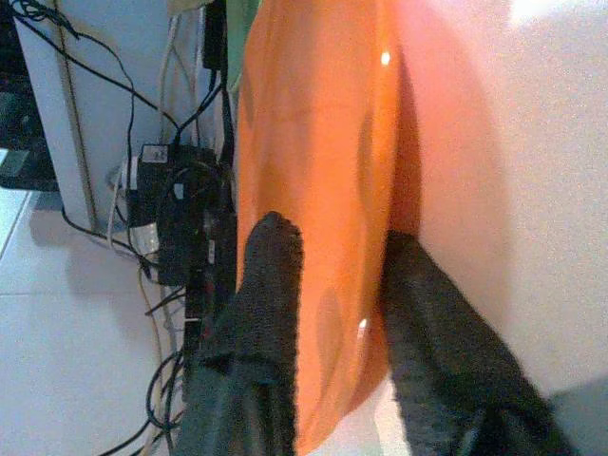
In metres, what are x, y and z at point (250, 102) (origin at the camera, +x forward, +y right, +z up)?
(0.266, -0.036, 0.094)

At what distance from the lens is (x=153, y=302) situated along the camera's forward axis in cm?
61.3

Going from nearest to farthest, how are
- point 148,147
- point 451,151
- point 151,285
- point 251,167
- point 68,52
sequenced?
1. point 451,151
2. point 251,167
3. point 68,52
4. point 148,147
5. point 151,285

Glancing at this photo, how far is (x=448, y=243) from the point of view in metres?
0.081

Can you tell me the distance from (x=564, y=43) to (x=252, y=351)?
0.073 m

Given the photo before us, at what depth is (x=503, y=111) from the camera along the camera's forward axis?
7.2 cm

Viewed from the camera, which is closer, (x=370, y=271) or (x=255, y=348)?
(x=255, y=348)

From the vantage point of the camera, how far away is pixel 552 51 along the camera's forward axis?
2.50 inches

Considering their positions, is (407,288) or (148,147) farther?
(148,147)

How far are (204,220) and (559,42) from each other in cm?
37.5

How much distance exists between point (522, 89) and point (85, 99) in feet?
1.842

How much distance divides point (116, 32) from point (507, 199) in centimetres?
51.0

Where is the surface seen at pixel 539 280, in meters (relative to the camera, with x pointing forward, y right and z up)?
(0.064, 0.041, -0.008)

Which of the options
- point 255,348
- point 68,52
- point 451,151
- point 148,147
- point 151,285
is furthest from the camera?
point 151,285

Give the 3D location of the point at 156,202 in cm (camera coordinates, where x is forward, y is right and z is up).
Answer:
(52.1, -20.0, 4.4)

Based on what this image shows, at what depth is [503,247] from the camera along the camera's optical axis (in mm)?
70

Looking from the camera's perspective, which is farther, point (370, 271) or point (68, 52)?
point (68, 52)

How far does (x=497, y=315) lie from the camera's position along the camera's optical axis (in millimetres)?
70

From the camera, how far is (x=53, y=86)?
46.8 cm

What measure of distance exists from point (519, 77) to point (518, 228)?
29mm

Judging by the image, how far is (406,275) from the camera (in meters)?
0.080

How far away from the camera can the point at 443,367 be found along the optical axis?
2.44 inches

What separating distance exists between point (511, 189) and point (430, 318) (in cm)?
2.9
